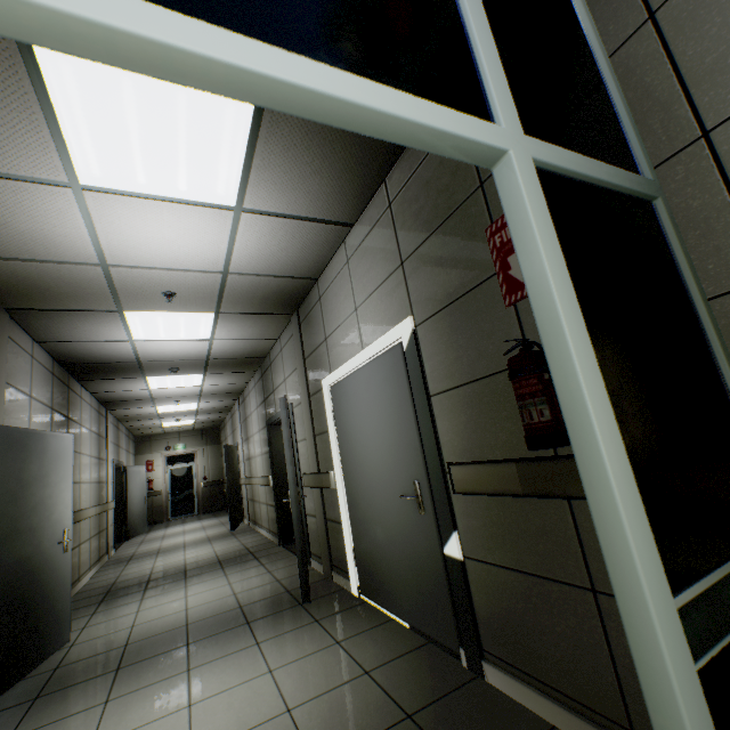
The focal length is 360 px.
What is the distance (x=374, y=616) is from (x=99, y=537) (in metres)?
7.02

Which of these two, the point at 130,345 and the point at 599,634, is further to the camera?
the point at 130,345

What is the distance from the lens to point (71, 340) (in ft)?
15.1

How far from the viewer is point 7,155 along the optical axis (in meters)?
2.07

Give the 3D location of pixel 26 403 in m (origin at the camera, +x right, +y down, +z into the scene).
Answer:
(-3.83, 0.43, 4.14)

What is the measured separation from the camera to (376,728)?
1829 millimetres

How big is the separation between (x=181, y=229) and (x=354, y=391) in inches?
77.7

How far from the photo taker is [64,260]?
306cm

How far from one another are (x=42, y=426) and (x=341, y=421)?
12.8 feet

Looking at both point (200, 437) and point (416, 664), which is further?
point (200, 437)

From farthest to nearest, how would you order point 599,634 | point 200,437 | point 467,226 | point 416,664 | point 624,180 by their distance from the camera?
point 200,437
point 416,664
point 467,226
point 599,634
point 624,180

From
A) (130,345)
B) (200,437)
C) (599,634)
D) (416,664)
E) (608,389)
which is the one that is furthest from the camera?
(200,437)

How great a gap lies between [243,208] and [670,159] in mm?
2590

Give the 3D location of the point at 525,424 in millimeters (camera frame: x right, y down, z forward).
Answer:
(673, 252, 1533)

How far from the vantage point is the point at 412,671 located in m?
2.24

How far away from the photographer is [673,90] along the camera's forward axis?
119cm

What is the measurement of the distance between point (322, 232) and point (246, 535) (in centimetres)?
707

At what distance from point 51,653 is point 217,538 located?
499 cm

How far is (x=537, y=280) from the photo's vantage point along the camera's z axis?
84 cm

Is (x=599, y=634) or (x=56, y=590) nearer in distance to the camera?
(x=599, y=634)

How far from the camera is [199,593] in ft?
14.6

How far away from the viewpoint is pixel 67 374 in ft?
18.9

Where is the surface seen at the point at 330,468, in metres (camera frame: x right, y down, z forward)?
(-0.39, 1.16, 4.09)
